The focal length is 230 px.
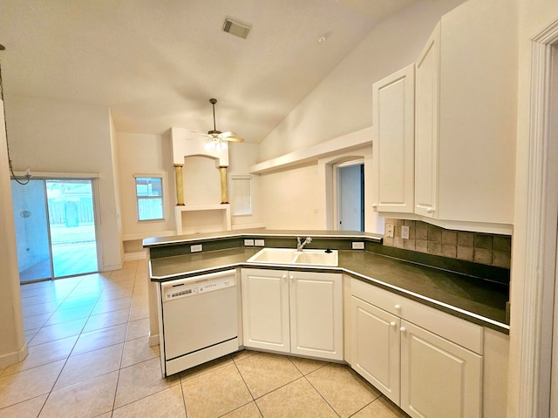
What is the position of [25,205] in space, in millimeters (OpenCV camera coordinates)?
(-4858, -75, 4395)

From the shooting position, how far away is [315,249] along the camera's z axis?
8.07 ft

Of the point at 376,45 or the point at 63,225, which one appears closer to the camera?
the point at 376,45

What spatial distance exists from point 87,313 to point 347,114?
5020mm

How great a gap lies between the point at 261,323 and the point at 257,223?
5304 mm

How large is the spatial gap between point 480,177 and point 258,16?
3.34 metres

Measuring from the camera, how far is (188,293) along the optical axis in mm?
1844

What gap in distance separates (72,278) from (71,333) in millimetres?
2658

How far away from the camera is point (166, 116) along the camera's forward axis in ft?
17.0

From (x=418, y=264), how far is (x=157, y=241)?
2460 millimetres

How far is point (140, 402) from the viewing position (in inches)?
66.0

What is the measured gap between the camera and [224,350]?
2.03 metres

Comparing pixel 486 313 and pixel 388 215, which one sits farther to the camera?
pixel 388 215

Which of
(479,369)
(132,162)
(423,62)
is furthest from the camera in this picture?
(132,162)

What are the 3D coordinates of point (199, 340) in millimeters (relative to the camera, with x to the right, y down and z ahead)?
(-671, 1103, 1926)

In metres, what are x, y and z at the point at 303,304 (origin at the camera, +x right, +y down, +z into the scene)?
(0.21, 0.81, 1.94)

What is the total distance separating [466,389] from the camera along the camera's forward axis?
45.4 inches

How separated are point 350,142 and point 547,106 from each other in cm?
314

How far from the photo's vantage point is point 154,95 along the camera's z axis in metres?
4.41

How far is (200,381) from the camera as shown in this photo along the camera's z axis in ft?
6.08

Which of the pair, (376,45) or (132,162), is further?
(132,162)

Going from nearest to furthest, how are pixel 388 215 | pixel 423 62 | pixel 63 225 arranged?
pixel 423 62
pixel 388 215
pixel 63 225

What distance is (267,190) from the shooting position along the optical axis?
702cm
